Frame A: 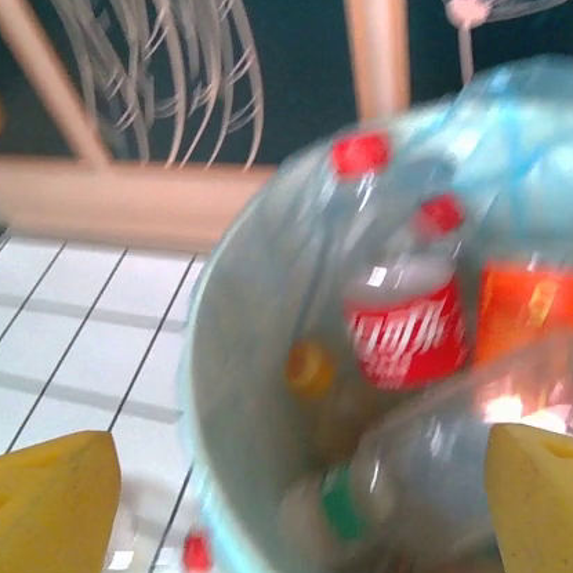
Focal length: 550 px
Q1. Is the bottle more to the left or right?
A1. Right

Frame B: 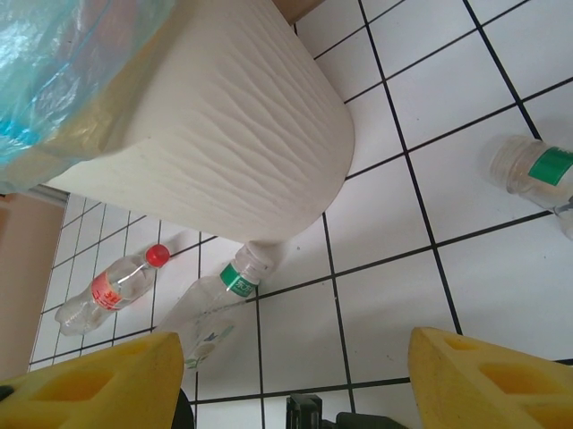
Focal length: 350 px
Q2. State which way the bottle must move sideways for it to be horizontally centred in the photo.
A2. Right

